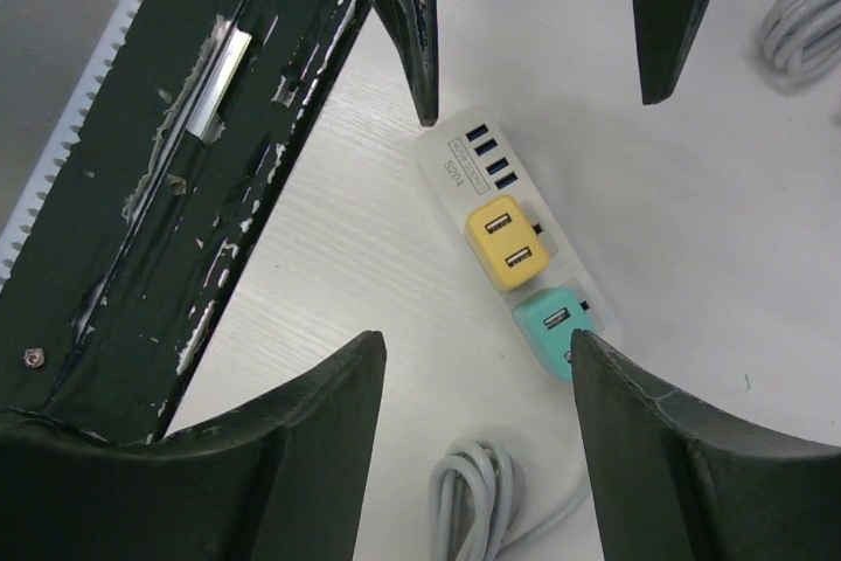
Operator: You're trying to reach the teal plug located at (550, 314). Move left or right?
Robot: right
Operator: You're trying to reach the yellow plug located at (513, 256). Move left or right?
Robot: right
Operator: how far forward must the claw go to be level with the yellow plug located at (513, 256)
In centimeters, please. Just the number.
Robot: 7.4
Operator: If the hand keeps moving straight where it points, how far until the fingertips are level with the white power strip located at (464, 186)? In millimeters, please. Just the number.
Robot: 133
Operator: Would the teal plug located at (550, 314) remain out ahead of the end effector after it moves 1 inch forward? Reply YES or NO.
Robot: YES
